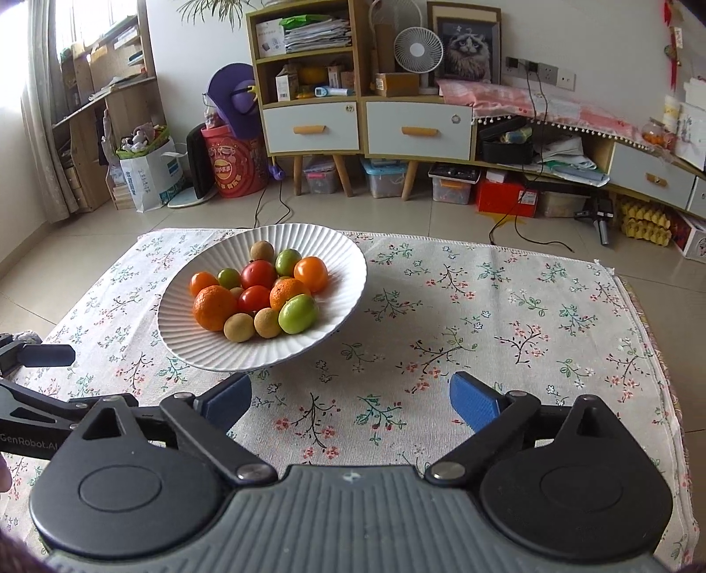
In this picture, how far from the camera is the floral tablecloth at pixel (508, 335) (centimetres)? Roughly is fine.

28 centimetres

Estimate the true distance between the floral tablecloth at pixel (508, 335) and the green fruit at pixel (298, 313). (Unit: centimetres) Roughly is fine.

19 centimetres

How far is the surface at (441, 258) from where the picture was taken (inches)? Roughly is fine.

15 inches

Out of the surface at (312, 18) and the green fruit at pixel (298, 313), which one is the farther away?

The surface at (312, 18)

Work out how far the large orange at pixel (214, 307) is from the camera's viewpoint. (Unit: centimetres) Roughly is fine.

27 centimetres

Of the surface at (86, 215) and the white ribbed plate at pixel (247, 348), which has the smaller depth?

The white ribbed plate at pixel (247, 348)

